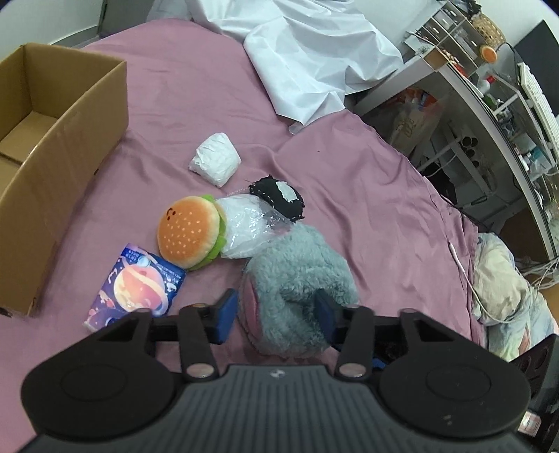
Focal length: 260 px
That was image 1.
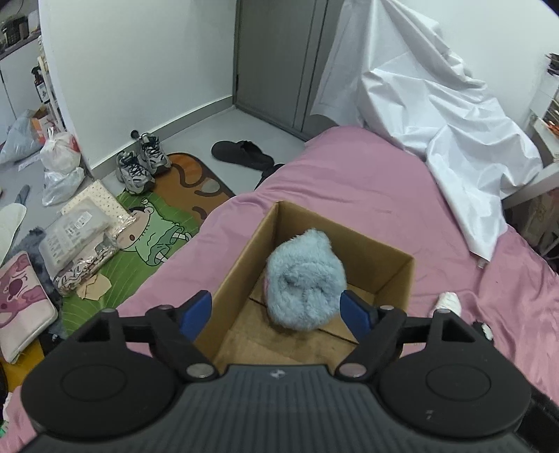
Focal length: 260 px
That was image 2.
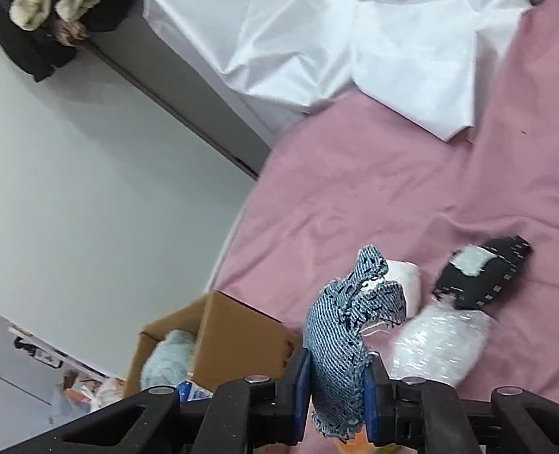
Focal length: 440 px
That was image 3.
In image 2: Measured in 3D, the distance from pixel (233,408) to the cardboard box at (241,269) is 18.4 centimetres.
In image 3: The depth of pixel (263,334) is 34.9 centimetres.
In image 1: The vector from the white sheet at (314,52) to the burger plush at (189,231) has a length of 54.2 centimetres.
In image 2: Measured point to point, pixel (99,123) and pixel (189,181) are 51.5 centimetres apart.
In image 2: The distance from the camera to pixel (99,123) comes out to 86.1 centimetres.
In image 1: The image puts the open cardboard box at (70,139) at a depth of 12.2 centimetres.
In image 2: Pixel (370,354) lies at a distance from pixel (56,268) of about 96.2 centimetres.
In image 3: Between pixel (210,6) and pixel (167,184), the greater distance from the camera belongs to pixel (167,184).
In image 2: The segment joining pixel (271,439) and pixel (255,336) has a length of 24.6 centimetres.
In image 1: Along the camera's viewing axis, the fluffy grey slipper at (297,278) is 14.8 centimetres out.
